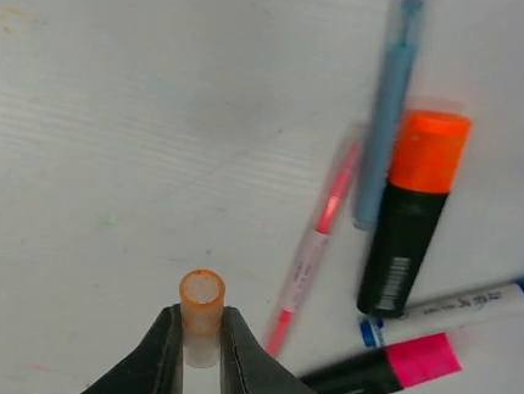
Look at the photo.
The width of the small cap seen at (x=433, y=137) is 2.6 cm.
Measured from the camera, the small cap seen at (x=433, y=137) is 20.1 cm away.
